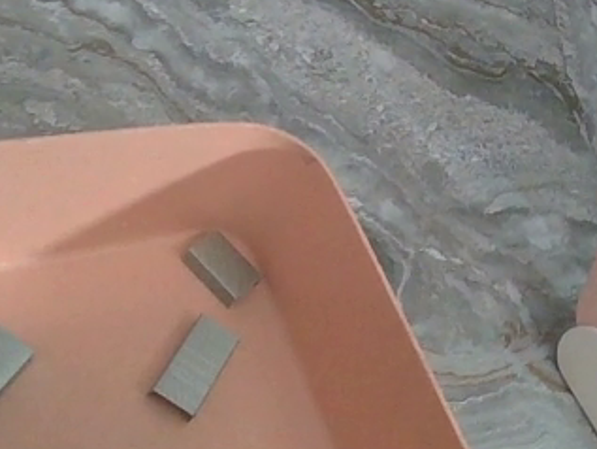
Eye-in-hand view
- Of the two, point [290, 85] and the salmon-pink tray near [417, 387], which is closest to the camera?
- the salmon-pink tray near [417, 387]
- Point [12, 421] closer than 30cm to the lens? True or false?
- true
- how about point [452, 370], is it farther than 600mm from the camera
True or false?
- false
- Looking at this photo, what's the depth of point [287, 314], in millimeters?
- approximately 212mm
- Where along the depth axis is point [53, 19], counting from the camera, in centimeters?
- approximately 24.2cm
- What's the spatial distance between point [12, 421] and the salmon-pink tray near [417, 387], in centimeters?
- approximately 9.5cm
